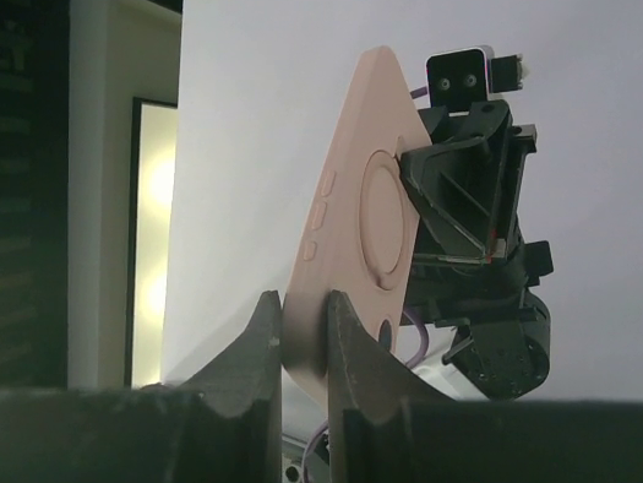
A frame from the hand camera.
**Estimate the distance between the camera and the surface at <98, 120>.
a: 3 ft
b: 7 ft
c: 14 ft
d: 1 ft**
b: 7 ft

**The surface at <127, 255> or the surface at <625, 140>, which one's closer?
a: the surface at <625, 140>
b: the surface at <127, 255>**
a: the surface at <625, 140>

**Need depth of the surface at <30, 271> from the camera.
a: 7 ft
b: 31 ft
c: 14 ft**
a: 7 ft

